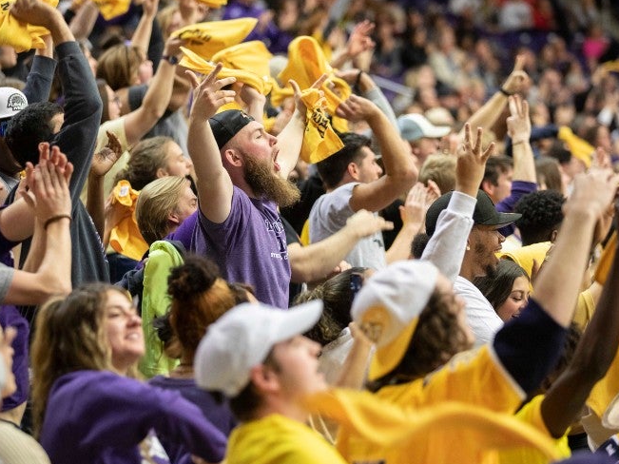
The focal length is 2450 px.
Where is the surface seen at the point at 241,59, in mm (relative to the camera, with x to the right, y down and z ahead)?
(-317, -811, 11491)

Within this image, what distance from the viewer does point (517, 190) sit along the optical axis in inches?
515

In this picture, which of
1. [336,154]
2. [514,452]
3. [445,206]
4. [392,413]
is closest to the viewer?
[392,413]

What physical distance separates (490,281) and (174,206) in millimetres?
1333

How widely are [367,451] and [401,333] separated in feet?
1.13

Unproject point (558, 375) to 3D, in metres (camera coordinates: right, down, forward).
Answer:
(0.78, 0.45, 7.69)

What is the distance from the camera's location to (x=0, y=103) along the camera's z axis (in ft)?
30.3

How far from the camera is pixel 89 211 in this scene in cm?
1039

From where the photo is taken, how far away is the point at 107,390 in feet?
20.4

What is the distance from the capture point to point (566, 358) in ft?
25.0

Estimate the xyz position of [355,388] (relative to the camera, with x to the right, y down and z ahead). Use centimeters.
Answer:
(12, 41, 646)

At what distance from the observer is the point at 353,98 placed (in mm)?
9313

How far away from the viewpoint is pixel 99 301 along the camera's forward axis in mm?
6584

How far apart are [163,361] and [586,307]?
167cm

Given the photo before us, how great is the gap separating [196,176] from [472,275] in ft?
5.63

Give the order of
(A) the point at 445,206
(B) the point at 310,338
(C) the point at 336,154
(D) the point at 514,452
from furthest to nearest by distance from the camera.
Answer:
(C) the point at 336,154 > (A) the point at 445,206 > (B) the point at 310,338 > (D) the point at 514,452

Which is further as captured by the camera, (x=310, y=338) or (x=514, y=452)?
(x=310, y=338)

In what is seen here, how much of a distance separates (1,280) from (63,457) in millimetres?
741

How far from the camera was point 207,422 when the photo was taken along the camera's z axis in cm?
626

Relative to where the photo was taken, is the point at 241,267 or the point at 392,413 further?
the point at 241,267

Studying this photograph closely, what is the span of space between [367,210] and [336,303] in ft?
6.73

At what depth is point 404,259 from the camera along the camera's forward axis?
10.1 metres

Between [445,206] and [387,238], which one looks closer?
[445,206]
